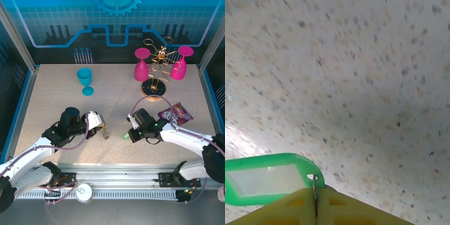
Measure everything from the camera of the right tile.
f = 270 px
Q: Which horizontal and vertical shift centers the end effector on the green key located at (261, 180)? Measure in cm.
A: left by 2.1 centimeters / up by 0.3 centimeters
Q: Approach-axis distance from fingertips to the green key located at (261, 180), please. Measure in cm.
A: around 0.8 centimeters
